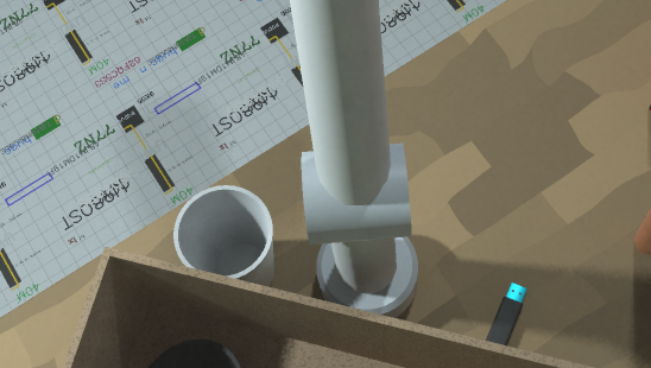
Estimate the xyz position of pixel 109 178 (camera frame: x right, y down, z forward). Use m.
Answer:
(-0.303, -0.007, 1.565)

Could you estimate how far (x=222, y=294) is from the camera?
0.748 meters

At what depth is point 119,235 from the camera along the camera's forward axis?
1533 mm

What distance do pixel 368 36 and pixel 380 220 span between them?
139 mm

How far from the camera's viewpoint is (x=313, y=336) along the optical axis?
2.606 ft

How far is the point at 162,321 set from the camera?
0.833 metres

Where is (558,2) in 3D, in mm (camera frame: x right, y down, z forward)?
(188, -146, 906)

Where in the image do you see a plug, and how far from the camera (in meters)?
(507, 315), 0.811 meters

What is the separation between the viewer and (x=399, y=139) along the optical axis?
874mm

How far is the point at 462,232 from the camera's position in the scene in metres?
0.844

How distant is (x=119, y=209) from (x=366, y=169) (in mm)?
981

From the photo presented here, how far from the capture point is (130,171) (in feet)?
5.138

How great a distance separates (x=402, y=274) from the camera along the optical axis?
799 millimetres

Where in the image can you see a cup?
(227, 234)
